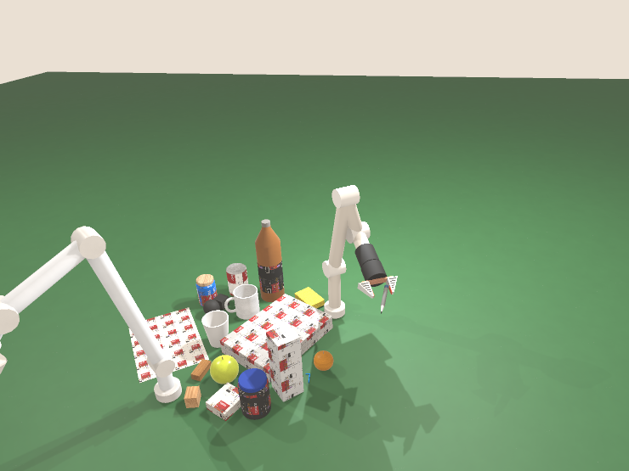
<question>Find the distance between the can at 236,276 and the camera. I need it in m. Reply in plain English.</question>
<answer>Seen from the camera, the can at 236,276 lies at a depth of 1.69 metres.</answer>
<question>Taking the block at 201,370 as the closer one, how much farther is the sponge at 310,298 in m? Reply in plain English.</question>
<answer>The difference in camera distance, the sponge at 310,298 minus the block at 201,370, is 0.28 metres.</answer>
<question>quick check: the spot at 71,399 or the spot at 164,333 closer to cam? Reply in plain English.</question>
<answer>Between the spot at 71,399 and the spot at 164,333, the lens is nearest to the spot at 71,399.</answer>
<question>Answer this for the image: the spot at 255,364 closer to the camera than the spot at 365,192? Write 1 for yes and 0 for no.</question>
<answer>1</answer>
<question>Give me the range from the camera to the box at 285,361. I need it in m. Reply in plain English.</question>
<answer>By my estimate, the box at 285,361 is 1.24 metres from the camera.</answer>
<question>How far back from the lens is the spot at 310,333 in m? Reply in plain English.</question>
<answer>The depth of the spot at 310,333 is 1.47 metres.</answer>
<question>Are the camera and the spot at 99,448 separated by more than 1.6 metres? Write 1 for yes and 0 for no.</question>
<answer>0</answer>
